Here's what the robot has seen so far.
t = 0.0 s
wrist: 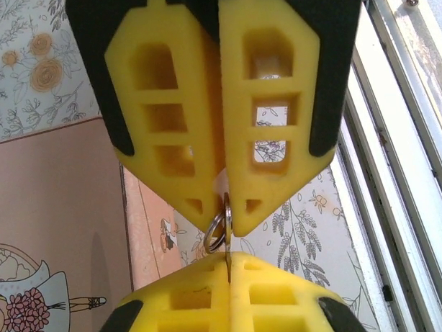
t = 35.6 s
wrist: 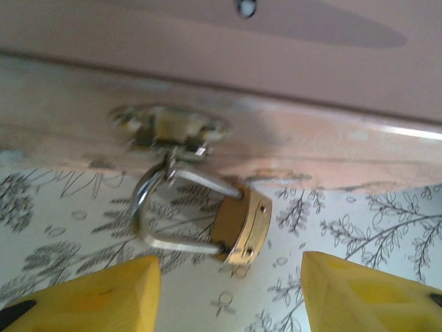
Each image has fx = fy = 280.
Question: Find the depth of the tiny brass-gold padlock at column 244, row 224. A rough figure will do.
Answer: Around 11 centimetres

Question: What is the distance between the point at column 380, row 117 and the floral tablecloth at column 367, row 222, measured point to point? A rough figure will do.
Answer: Around 11 centimetres

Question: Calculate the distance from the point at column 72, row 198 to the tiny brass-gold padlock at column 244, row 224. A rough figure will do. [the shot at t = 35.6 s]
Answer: Around 7 centimetres

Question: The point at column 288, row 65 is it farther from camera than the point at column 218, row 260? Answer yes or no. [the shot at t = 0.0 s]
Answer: No

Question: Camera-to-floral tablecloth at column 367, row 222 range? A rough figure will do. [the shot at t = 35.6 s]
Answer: Around 14 centimetres

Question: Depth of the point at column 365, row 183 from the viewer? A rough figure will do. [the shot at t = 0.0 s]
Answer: Around 23 centimetres

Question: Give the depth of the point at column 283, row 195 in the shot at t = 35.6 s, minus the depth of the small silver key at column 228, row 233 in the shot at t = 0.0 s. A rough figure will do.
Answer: 6 centimetres

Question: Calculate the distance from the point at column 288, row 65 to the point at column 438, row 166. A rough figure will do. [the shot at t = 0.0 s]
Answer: Around 22 centimetres

